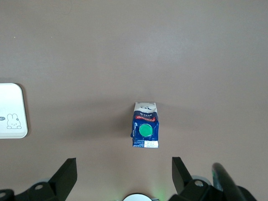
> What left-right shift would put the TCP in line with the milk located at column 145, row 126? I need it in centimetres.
Right 4.1 centimetres.
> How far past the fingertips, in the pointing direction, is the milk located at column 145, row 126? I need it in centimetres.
26.6 centimetres.
